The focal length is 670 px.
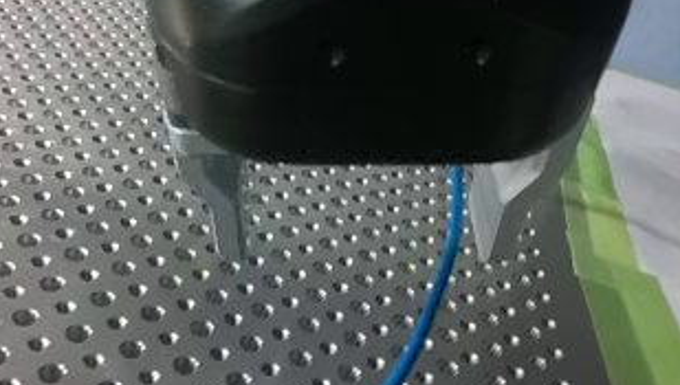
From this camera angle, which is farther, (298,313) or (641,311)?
(641,311)

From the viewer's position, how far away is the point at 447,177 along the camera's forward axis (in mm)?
421

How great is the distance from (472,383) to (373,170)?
0.528 ft

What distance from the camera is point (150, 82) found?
42.4 centimetres

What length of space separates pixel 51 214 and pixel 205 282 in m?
0.078

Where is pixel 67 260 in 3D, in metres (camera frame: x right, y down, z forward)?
(-0.112, 0.028, 0.269)

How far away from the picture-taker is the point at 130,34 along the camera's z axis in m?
0.476

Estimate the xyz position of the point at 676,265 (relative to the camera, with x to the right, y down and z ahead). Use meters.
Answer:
(0.202, 0.044, 0.412)

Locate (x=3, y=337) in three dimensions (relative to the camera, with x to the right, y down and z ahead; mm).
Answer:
(-118, 51, 229)

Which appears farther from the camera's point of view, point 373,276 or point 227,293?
point 373,276

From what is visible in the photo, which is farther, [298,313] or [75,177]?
[75,177]

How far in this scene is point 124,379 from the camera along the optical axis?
8.98 inches

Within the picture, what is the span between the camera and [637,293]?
1.206ft

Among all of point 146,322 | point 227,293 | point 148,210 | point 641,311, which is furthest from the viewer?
point 641,311

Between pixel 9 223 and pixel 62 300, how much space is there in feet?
0.169

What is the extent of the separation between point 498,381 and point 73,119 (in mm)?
255

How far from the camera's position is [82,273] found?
0.266 m

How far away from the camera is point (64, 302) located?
0.250 metres

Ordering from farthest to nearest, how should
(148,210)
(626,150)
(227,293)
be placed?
(626,150)
(148,210)
(227,293)

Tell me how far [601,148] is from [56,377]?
17.70 inches

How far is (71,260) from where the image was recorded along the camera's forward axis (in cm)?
26.9

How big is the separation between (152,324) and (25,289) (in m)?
0.050

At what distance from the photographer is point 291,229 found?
331 millimetres
